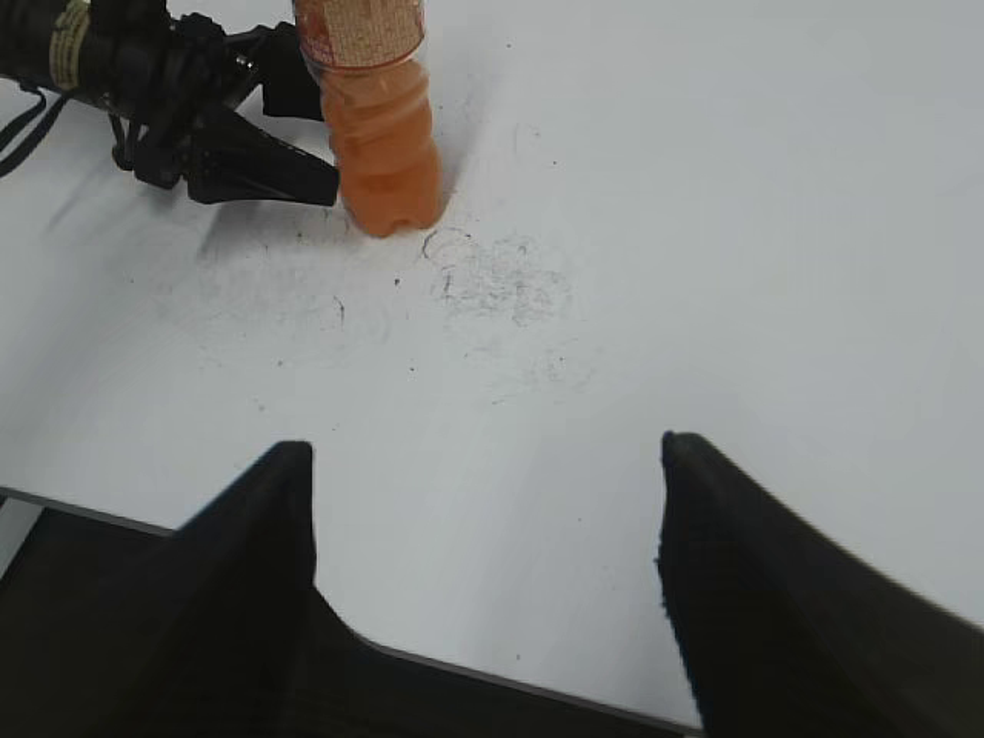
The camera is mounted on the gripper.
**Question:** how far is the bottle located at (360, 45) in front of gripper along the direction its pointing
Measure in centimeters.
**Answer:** approximately 24.6 cm

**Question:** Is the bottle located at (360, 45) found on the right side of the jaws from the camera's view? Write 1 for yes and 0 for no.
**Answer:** 0

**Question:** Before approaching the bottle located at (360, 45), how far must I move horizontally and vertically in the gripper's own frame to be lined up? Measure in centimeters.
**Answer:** left by 4.9 cm and up by 5.4 cm

